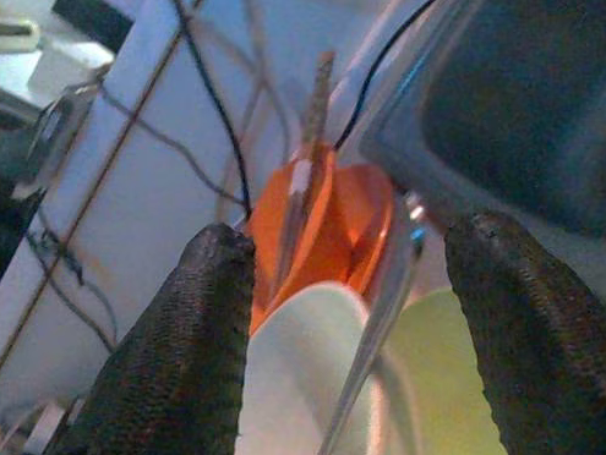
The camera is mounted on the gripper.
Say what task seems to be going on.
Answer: Picking up a metal utensil
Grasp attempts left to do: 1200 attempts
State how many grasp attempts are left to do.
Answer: There are 1200 grasp attempts left to do.
Tell me the distance between the bowl at (287, 405) and point (489, 290).
Answer: ~6.8 inches
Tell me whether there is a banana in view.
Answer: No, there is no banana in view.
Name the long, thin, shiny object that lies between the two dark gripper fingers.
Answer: It looks like the metal handle of a utensil, such as a spoon or fork.
